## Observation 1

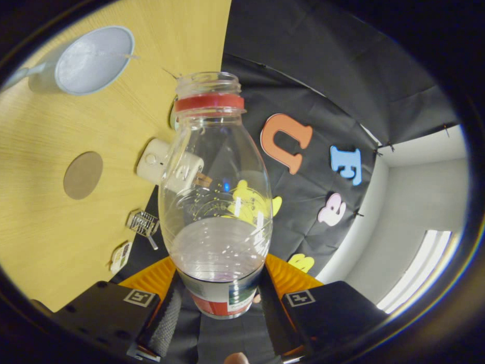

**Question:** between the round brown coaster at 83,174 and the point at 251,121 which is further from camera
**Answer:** The point at 251,121.

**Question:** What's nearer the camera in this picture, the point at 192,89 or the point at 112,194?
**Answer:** The point at 192,89.

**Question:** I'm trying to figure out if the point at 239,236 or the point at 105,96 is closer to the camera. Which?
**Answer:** The point at 239,236.

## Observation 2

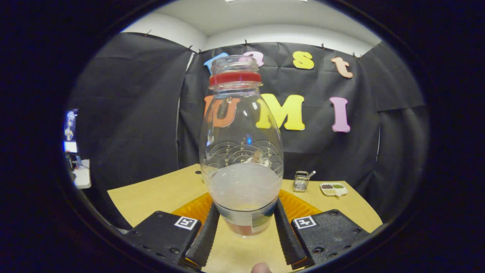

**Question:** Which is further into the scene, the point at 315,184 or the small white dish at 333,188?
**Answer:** The point at 315,184.

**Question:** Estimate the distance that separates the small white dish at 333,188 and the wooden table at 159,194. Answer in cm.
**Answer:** 85.2 cm.

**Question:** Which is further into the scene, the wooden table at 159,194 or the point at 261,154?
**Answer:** The wooden table at 159,194.

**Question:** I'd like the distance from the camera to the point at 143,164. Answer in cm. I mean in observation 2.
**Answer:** 80.3 cm.

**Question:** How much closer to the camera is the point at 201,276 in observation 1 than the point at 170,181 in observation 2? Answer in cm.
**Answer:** 49.2 cm.

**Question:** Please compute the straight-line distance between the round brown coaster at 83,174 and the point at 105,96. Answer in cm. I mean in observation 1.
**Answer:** 17.8 cm.

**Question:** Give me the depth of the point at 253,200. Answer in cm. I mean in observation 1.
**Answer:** 8.3 cm.

